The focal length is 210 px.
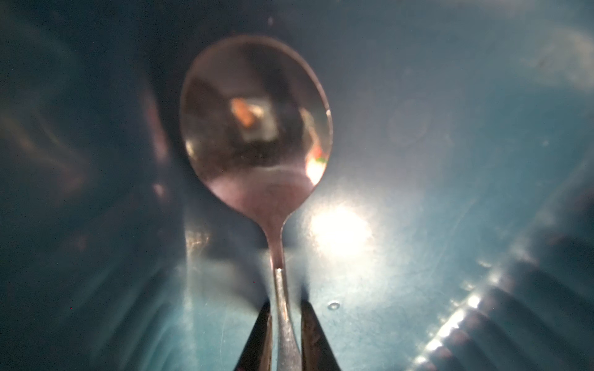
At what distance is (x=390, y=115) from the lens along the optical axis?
0.055 m

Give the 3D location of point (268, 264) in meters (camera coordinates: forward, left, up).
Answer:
(0.080, 0.008, -0.025)

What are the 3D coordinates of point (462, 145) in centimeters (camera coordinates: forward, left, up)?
(6.2, -5.2, 1.4)

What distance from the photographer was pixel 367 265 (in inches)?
3.35

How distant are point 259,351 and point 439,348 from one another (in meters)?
0.112

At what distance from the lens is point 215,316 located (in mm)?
94

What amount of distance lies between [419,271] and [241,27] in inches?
4.06

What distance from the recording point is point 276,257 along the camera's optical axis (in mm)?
78

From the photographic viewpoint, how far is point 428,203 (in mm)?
72

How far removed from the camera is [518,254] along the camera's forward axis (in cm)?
8.6

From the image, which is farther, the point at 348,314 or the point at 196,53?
the point at 348,314

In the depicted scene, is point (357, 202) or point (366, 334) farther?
point (366, 334)

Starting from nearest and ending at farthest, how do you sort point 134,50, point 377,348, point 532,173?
point 134,50, point 532,173, point 377,348

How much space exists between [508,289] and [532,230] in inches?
1.07

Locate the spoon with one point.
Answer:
(254, 118)

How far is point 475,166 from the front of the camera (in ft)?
0.215

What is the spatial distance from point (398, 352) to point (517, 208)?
0.096 metres

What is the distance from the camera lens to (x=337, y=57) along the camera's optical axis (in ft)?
0.161
